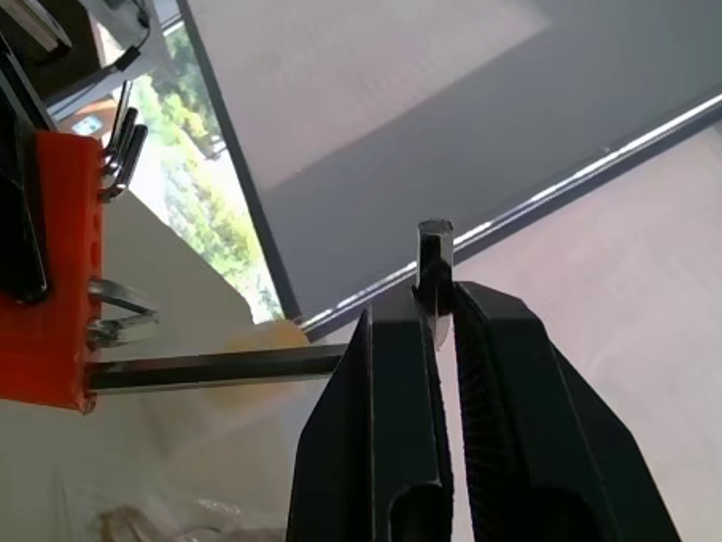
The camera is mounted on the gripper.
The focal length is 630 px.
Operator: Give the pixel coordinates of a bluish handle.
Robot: bluish handle not visible
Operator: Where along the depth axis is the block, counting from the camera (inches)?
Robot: 4.4
